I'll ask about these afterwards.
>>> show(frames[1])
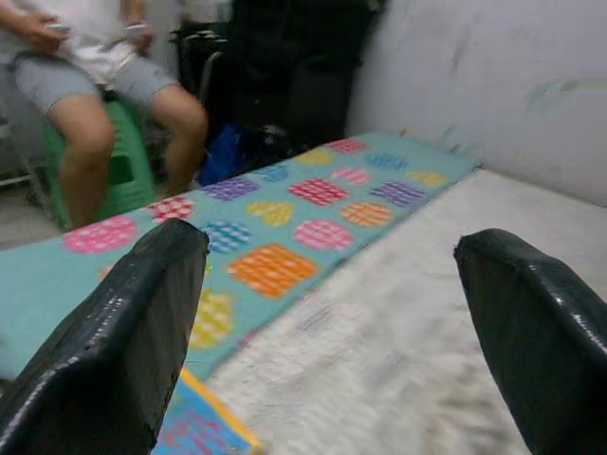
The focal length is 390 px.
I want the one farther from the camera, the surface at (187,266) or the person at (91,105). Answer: person at (91,105)
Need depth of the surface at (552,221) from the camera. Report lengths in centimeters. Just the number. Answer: 100.2
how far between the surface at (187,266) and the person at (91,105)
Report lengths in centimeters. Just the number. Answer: 108.9
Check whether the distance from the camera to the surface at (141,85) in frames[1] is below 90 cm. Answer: Nope.
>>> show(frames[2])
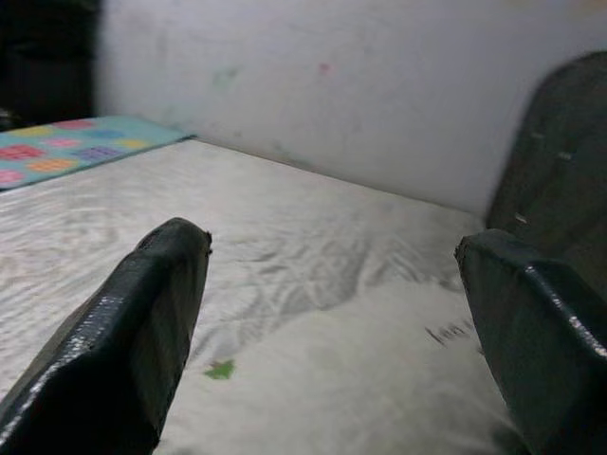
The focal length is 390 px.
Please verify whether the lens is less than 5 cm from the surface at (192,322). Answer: Nope.
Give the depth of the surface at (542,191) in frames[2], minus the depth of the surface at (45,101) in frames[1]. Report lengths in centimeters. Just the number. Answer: -14.9
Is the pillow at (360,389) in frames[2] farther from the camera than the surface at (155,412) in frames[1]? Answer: Yep.
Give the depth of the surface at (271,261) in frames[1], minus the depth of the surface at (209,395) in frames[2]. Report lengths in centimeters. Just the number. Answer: 34.0
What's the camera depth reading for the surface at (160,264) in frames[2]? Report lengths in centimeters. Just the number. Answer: 7.2
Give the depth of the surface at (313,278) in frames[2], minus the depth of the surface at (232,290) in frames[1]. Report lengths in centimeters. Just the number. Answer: 19.3
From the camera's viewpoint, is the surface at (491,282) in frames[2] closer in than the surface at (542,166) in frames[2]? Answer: Yep.
